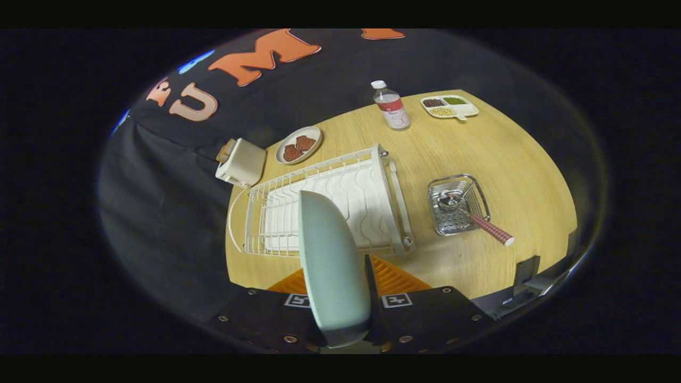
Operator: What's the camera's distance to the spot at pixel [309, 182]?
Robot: Estimated at 42 cm.
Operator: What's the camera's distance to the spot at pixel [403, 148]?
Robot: Estimated at 33 cm.
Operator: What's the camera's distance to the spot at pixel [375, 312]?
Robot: Estimated at 6 cm.
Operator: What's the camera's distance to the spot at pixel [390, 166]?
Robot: Estimated at 33 cm.
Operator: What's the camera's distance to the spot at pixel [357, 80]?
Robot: Estimated at 42 cm.
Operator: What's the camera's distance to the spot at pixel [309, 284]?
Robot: Estimated at 7 cm.
